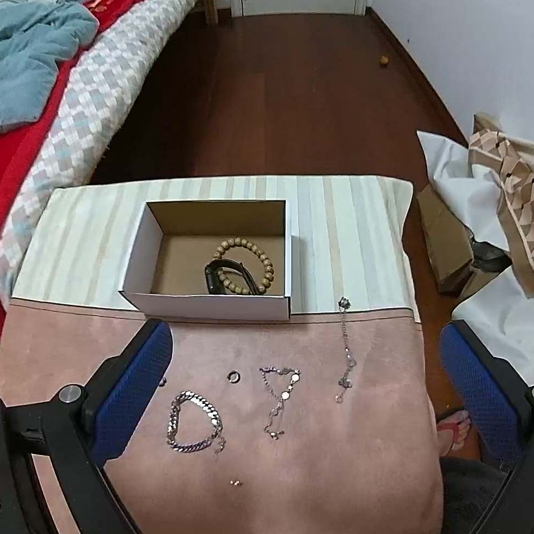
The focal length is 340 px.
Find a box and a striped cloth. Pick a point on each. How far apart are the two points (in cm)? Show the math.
Box: pixel (176, 239), depth ~ 42.4 cm
Striped cloth: pixel (348, 222), depth ~ 45.3 cm
Gap across the image ~ 23.2 cm
Depth gap = 45.3 - 42.4 = 2.9 cm
Straight-line distance = sqrt(gap across the image**2 + depth gap**2) = sqrt(23.2**2 + 2.9**2) = 23.4 cm
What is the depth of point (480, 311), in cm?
70.1
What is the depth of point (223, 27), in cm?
186.4
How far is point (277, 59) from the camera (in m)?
1.581
